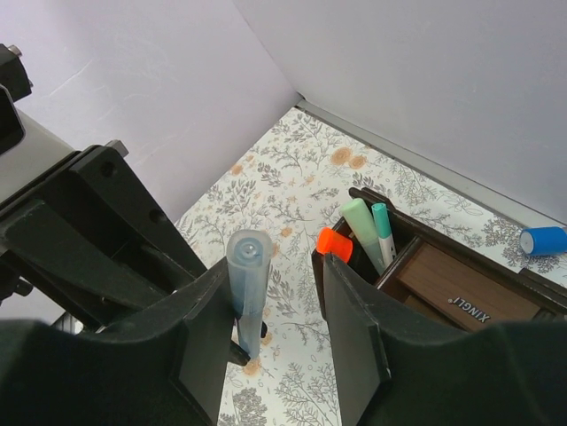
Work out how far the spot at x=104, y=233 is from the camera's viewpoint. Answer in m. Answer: 0.181 metres
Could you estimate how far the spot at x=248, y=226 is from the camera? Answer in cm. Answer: 63.8 centimetres
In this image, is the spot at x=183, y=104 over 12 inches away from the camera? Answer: Yes
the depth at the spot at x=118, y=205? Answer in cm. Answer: 17.1 centimetres
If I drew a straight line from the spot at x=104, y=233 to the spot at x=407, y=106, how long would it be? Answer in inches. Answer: 16.4 inches
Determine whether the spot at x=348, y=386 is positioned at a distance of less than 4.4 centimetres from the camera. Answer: No
